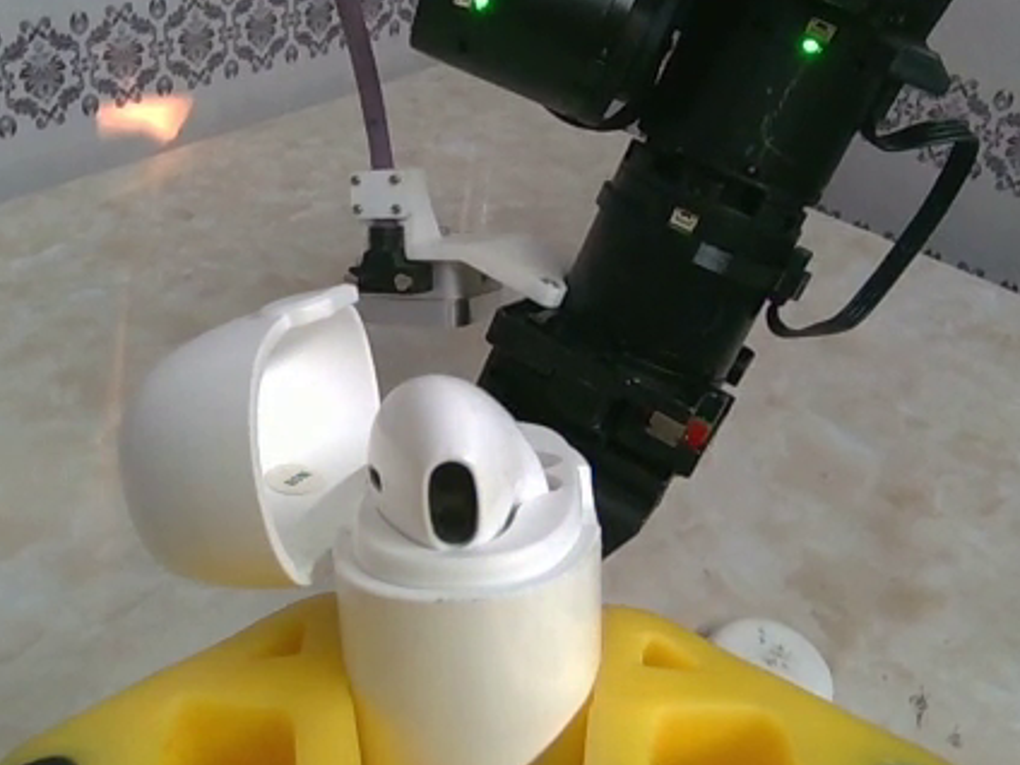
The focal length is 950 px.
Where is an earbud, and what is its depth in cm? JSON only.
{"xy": [451, 460], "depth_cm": 6.9}
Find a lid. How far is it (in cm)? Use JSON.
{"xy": [241, 443], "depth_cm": 6.6}
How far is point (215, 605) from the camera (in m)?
0.371
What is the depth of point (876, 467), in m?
0.482
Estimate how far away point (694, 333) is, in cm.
26.4
